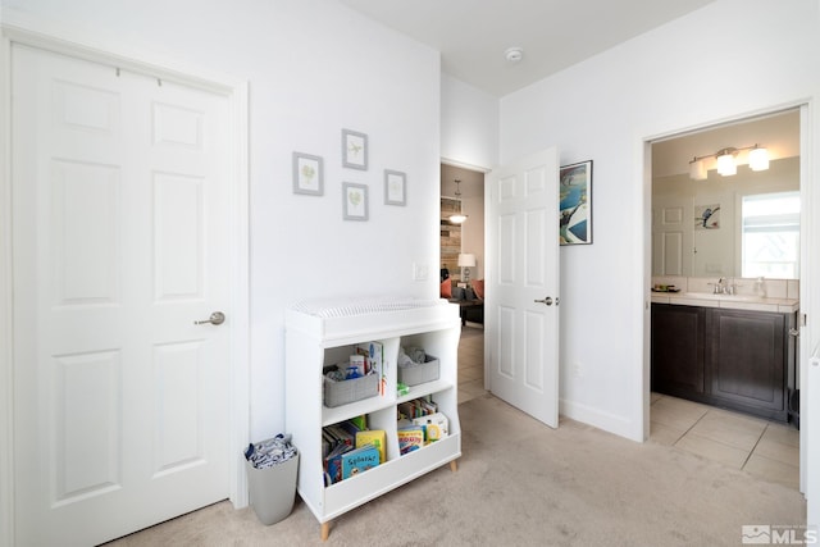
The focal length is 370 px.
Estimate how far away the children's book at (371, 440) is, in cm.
183.2
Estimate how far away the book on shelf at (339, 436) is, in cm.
188.6
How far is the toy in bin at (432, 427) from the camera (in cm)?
204.7
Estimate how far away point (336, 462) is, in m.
1.70
